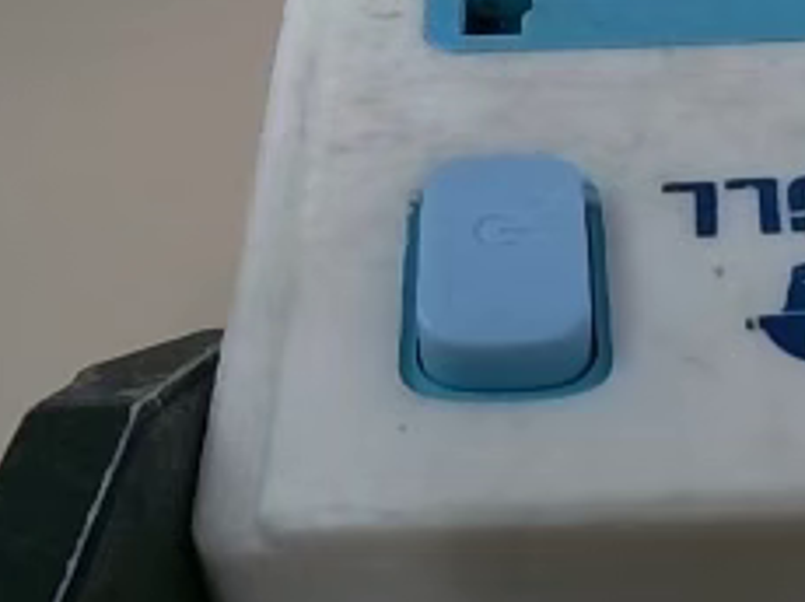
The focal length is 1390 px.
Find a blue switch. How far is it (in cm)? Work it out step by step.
Position in the image: (505, 295)
Opposite edges: (411, 274), (596, 274)
Size in pixels = 596 - 411 = 185 px
True size ~ 1.1 cm
Distance from the camera = focal length * true size / size in pixels = 1390 * 1.1 / 185 = 8.3 cm
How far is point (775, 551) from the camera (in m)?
0.076
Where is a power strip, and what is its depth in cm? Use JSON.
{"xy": [677, 393], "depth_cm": 8.0}
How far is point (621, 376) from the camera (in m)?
0.081
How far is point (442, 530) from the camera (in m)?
0.075
